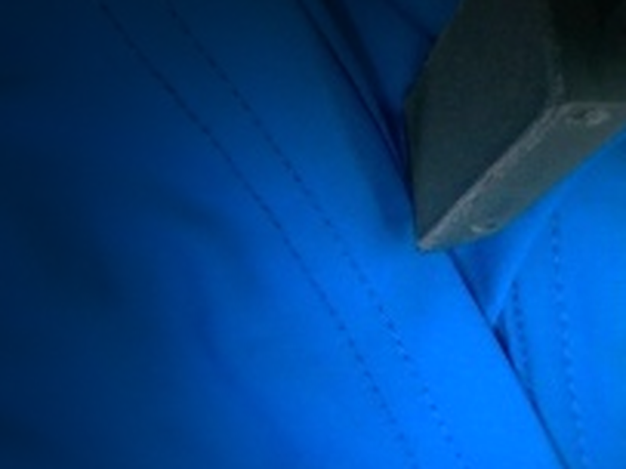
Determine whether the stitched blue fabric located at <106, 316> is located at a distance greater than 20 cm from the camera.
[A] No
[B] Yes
[A]
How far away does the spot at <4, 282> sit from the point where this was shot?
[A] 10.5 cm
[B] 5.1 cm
[A]
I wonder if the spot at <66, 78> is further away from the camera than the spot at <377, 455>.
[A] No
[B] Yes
[A]
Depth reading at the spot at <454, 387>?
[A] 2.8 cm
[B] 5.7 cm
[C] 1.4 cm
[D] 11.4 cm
[D]
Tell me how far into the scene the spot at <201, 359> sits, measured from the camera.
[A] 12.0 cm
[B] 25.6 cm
[A]
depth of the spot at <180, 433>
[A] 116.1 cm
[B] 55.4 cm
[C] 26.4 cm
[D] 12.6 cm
[D]
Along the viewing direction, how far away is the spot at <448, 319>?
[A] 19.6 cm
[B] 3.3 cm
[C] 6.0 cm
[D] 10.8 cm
[D]
